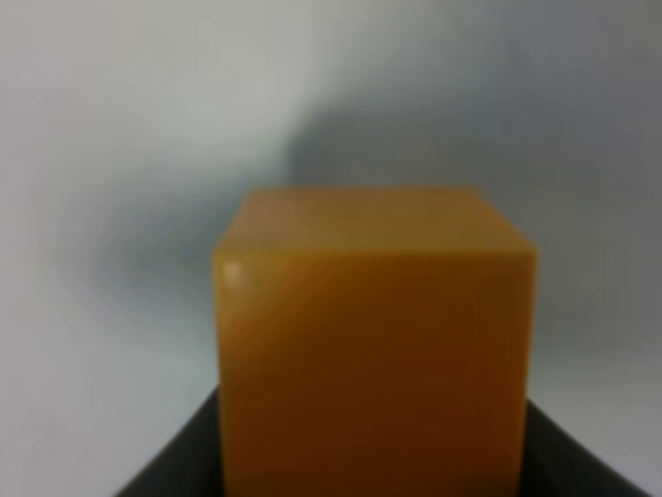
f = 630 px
How far above or below the gripper's pointing line is the orange block at pixel (373, 308) in the wrist camera image (inches)? up 1.3
What distance is the orange block at pixel (373, 308) from the camera at (inches)? Digits only. 3.4
how much do we shift the wrist sideways to center the fingers on the orange block at pixel (373, 308)
Answer in inches. right 0.1
